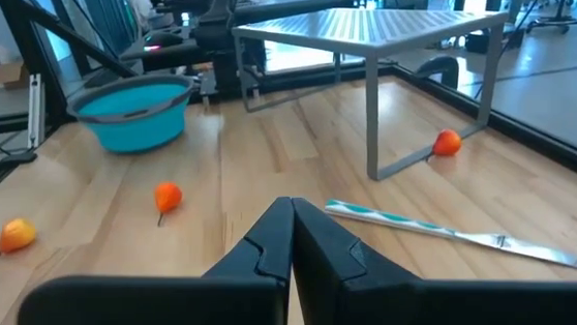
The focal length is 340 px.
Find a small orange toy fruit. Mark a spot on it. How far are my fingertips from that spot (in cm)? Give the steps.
Where the fingertips would meet: pixel (296, 209), depth ≈ 10.9 cm
Small orange toy fruit: pixel (447, 145), depth ≈ 41.5 cm
Forward = object depth - fingertip depth = 41.5 - 10.9 = 30.6 cm
Right of the fingertips ≈ 21.8 cm
Down from the fingertips ≈ -2.7 cm
Total distance = √(forward² + right² + down²) = √(30.6² + 21.8² + (-2.7)²) = 37.7 cm
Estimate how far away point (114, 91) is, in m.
0.61
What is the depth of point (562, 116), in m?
2.31
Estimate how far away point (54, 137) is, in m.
0.64
